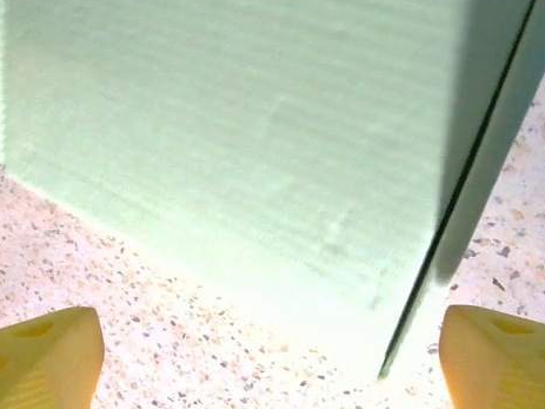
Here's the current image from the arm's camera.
Q: What's the tool-frame vertical offset between the gripper's line and the paper box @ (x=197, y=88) in millimeters?
A: 38 up
Q: teleop check: sideways distance from claw to the paper box in millimeters?
A: 17 to the left
Q: depth of the paper box
I need it in millimeters. Leave out the unit.
A: 111
